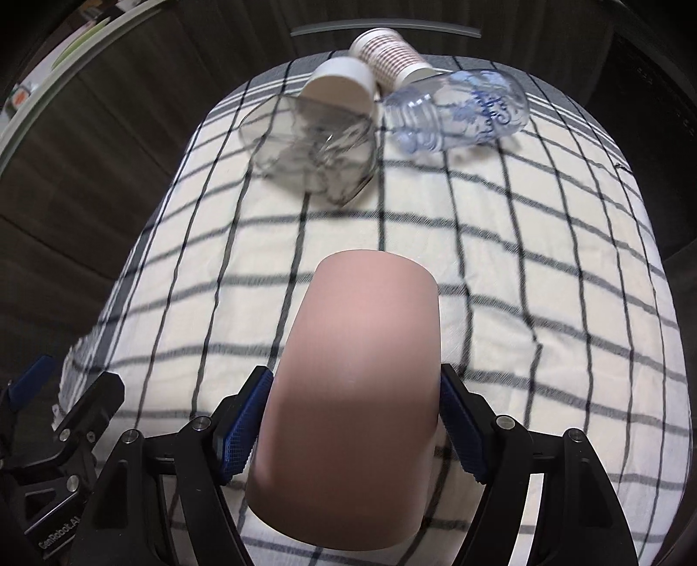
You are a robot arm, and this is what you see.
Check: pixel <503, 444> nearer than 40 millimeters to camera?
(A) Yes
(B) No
B
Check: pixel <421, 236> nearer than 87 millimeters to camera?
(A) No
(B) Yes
A
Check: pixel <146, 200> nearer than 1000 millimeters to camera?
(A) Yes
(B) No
A
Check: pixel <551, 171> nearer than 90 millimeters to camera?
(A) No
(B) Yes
A
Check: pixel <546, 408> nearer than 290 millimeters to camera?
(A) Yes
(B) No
A
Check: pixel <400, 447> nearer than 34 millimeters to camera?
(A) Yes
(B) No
B
